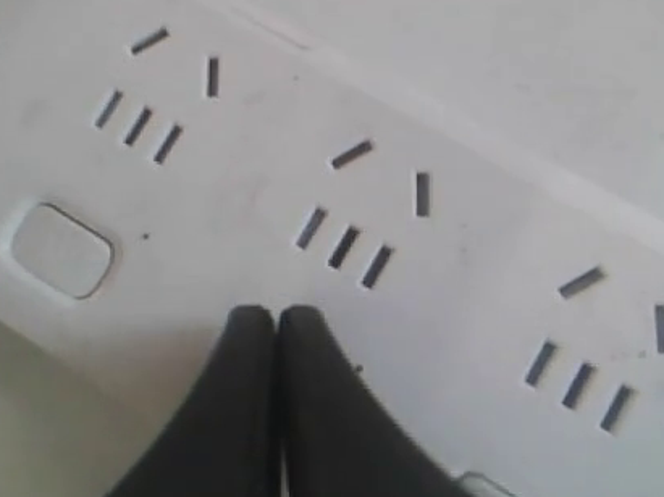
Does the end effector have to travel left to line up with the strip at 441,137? no
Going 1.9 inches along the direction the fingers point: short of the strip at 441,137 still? no
